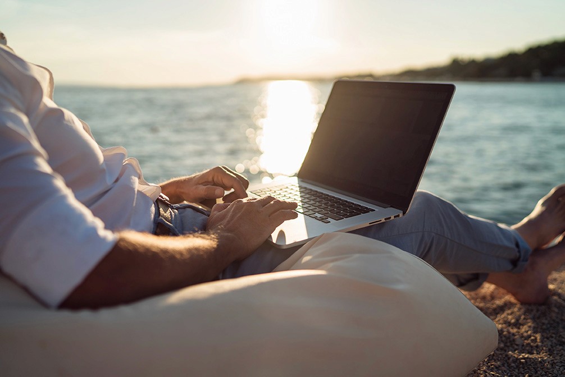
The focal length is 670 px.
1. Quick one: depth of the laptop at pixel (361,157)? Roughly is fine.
Its depth is about 133 centimetres.
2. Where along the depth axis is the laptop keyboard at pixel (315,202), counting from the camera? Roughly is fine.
About 128 centimetres.
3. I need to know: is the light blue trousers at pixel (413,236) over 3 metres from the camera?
nope
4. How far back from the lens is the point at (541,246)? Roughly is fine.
Somewhere near 153 centimetres.
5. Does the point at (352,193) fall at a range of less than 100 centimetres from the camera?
nope
